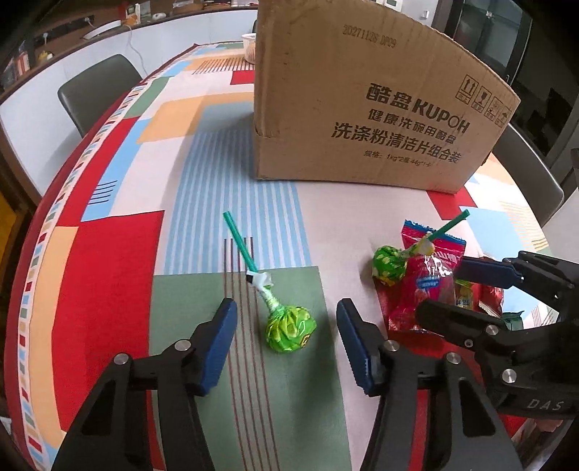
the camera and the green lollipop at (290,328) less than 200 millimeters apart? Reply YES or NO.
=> YES
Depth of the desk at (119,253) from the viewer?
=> 13.2 centimeters
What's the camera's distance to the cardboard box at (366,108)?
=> 11.8 centimeters
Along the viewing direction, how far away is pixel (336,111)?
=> 12.1 centimeters
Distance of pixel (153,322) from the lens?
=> 11.3 centimeters
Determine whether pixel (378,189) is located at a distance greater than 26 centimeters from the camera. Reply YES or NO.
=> NO
